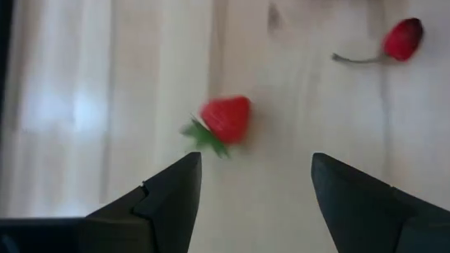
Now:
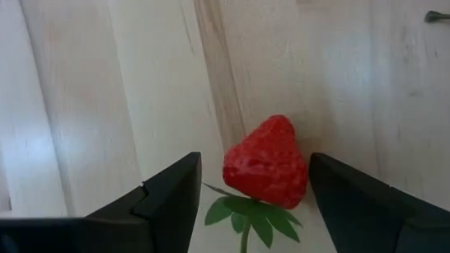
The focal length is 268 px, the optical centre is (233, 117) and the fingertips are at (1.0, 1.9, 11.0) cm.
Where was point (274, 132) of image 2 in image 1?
[237, 104]
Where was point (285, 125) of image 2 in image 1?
[244, 102]
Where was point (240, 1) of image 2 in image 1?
[237, 26]
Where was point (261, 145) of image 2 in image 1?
[227, 109]
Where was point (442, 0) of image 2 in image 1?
[344, 48]
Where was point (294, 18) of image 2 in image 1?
[264, 41]
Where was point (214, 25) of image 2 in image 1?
[219, 40]
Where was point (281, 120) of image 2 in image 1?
[243, 99]
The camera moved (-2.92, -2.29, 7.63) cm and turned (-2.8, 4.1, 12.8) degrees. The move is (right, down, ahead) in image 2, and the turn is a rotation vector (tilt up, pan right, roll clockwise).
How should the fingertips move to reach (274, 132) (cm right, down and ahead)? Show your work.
Same point in image 1: (237, 104)
Lens distortion: small
With the camera's turn undone = (237, 104) rotated by (2.8, -4.1, -12.8) degrees = (213, 92)
Parallax in x = 213 - 274 = -61 px
Pixels from centre = 213 - 233 = -20 px
Depth = (focal length × move right - pixels from centre × move ahead) / parallax = (268 × (-2.92) - (-20) × 7.63) / (-61) = (-782.56 - (-152.6)) / (-61) = -629.96 / (-61) = 10.3 cm
Right of the camera = (x - centre x) × depth / focal length = (274 - 233) × 10.3 / 268 = 1.6 cm
Down from the camera = (y - centre y) × depth / focal length = (132 - 117) × 10.3 / 268 = 0.6 cm
From the fingertips = (right, down, depth) - fingertips = (1.6, 0.6, 10.3) - (1.0, 1.9, 11.0) = (0.6, -1.3, -0.7) cm
Between the fingers? maybe
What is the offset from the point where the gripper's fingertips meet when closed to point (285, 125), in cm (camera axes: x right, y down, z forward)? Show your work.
Same point in image 1: (244, 102)
Lens distortion: small
With the camera's turn undone = (244, 102) rotated by (2.8, -4.1, -12.8) degrees = (220, 89)
Parallax in x = 220 - 285 = -65 px
Pixels from centre = 220 - 233 = -13 px
Depth = (focal length × move right - pixels from centre × move ahead) / parallax = (268 × (-2.92) - (-13) × 7.63) / (-65) = (-782.56 - (-99.19)) / (-65) = -683.37 / (-65) = 10.5 cm
Right of the camera = (x - centre x) × depth / focal length = (285 - 233) × 10.5 / 268 = 2.0 cm
Down from the camera = (y - centre y) × depth / focal length = (125 - 117) × 10.5 / 268 = 0.3 cm
From the fingertips = (right, down, depth) - fingertips = (2.0, 0.3, 10.5) - (1.0, 1.9, 11.0) = (1.0, -1.6, -0.5) cm
Between the fingers? maybe
